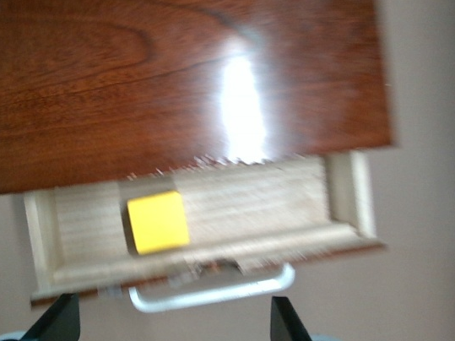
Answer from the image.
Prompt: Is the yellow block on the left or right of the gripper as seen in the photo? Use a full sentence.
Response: With respect to the fingers, the yellow block is located on the left.

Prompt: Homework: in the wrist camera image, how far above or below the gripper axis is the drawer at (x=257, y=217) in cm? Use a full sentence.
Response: In tool coordinates, the vertical delta from the gripper's pointing axis to the drawer at (x=257, y=217) is 0.2 centimeters up.

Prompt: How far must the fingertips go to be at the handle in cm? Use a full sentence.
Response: Measured from the fingertips, the handle is 19.9 centimeters away.

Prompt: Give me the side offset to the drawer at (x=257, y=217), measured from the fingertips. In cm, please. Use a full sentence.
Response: The lateral shift required before the jaws line up with the drawer at (x=257, y=217) is 7.5 centimeters to the right.

